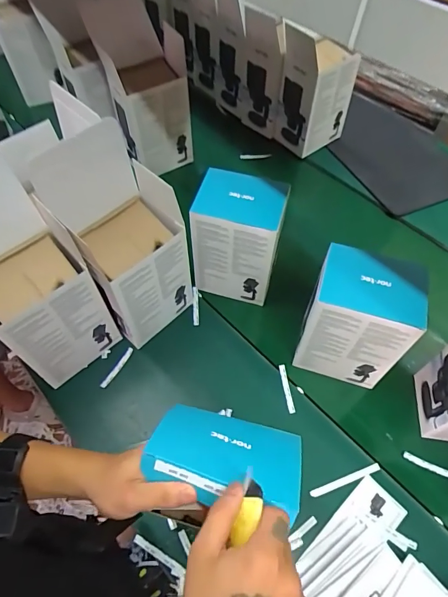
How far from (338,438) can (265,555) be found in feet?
1.413

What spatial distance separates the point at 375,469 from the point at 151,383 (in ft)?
1.360

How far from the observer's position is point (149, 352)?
2.448 feet

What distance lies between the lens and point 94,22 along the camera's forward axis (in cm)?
89.1

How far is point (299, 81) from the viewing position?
36.39 inches

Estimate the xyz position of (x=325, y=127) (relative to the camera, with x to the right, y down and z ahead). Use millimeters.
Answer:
(273, -459, 1048)

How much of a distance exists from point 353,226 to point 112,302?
70.3 centimetres

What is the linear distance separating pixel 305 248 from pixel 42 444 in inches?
33.62

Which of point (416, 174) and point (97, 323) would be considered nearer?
point (97, 323)

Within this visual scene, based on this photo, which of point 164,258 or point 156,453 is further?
point 164,258

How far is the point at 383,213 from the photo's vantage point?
3.253ft

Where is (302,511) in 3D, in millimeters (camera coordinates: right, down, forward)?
(123, 334, 610)

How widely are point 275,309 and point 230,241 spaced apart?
22.4 cm

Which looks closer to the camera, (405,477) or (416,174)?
(405,477)

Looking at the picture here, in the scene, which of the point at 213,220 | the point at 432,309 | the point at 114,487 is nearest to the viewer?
the point at 114,487

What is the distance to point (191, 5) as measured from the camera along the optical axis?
1043 millimetres

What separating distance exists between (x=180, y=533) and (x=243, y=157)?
90.8 centimetres

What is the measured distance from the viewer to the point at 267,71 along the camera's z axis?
0.982 metres

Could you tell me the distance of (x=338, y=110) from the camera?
1.022 m

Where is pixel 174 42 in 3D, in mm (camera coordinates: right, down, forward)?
(-108, -560, 853)

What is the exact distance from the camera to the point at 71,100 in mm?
558

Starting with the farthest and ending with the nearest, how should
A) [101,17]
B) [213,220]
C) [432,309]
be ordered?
1. [432,309]
2. [101,17]
3. [213,220]

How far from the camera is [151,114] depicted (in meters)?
0.884
